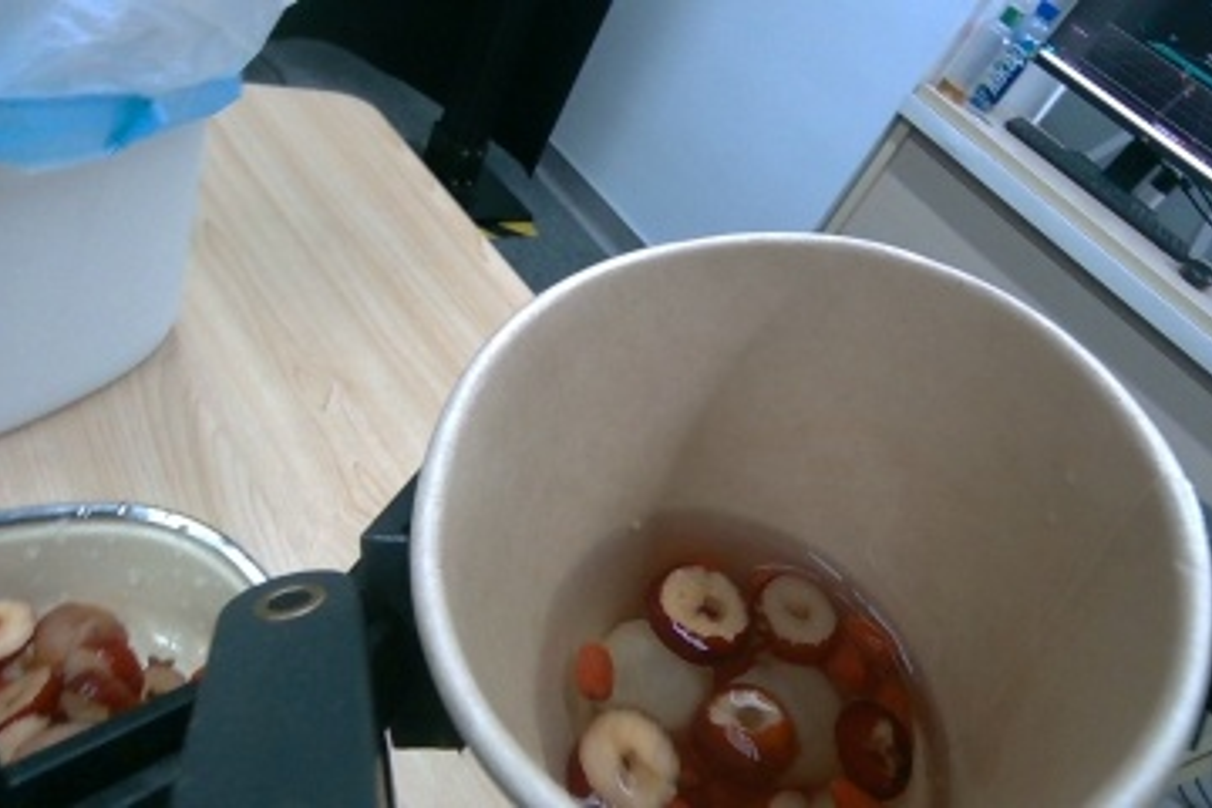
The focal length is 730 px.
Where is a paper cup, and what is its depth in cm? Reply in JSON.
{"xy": [809, 543], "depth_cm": 13.6}
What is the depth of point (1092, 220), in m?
1.242
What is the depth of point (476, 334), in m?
0.481
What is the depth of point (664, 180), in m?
1.722
